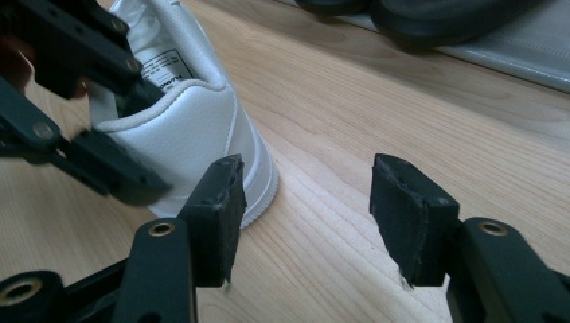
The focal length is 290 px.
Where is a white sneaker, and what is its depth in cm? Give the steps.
Position in the image: (195, 129)
Edge pixels: (122, 145), (232, 86)
Size in pixels = √((232 - 122)² + (145 - 86)²) = 125 px
Physical size ≈ 5.7 cm
Distance from the camera = focal length · physical size / size in pixels = 290 · 5.7 / 125 = 13.2 cm
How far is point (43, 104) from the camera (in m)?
0.324
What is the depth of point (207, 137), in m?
0.130
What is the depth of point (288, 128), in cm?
21.9
